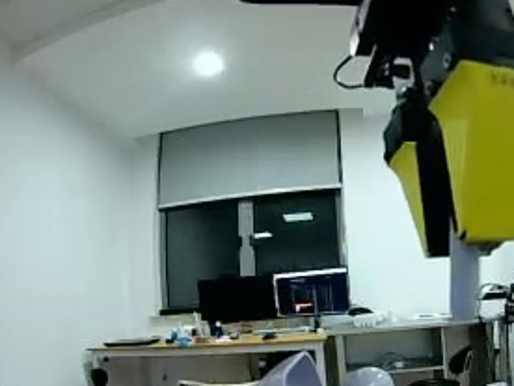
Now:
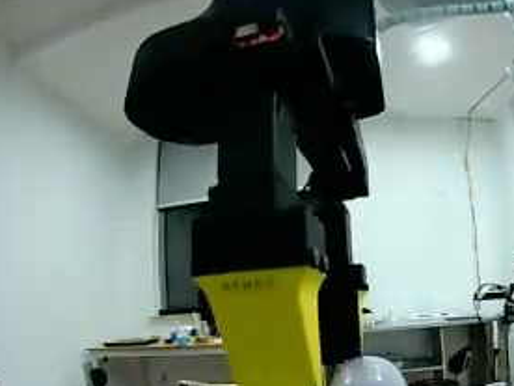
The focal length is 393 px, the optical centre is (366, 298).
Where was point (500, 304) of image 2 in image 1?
[500, 304]
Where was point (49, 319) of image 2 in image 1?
[50, 319]
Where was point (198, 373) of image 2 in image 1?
[199, 374]
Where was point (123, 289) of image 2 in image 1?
[124, 289]
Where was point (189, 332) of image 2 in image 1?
[189, 332]
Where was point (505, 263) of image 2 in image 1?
[506, 263]
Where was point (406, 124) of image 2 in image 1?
hidden
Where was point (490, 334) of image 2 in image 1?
[491, 334]
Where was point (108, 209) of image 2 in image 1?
[109, 209]
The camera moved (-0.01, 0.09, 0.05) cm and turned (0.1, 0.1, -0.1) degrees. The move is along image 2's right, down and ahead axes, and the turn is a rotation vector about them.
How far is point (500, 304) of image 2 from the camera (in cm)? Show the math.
Same point in image 1: (500, 304)
Lens distortion: too large to triangulate
Estimated depth ≈ 253.2 cm
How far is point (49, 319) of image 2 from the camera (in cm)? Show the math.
Same point in image 1: (50, 319)
Lens distortion: too large to triangulate
Estimated depth ≈ 184.9 cm
